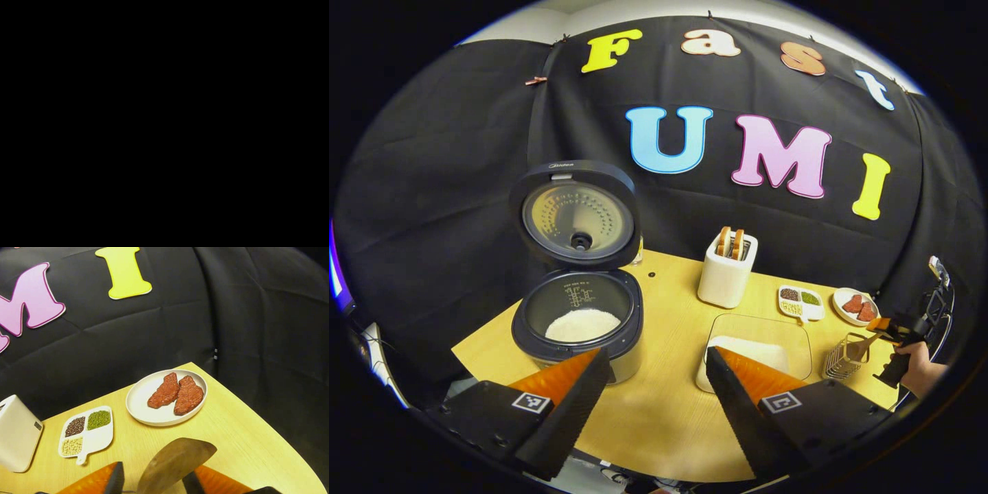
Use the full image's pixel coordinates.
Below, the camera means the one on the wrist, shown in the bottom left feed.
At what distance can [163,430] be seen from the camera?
0.30m

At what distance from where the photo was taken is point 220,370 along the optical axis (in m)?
0.84

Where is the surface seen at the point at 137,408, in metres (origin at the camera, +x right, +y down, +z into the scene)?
(-0.066, 0.106, 0.373)

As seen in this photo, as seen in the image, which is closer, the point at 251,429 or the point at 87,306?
the point at 251,429

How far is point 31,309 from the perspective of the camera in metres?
0.36

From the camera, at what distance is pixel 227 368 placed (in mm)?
794

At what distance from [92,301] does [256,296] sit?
0.61 metres

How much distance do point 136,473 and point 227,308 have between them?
2.459 ft

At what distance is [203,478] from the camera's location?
0.305 feet

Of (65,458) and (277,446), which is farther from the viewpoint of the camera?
(65,458)

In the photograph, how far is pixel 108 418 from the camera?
0.36 m

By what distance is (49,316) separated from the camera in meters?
0.41

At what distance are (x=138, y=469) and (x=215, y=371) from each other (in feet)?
2.39

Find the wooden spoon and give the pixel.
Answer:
(166,469)

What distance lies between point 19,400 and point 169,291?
695 mm

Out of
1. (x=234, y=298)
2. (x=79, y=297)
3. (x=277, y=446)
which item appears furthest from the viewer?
(x=234, y=298)

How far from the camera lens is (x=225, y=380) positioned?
840 mm

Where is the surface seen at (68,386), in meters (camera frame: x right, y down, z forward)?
(-0.364, 0.058, 0.523)
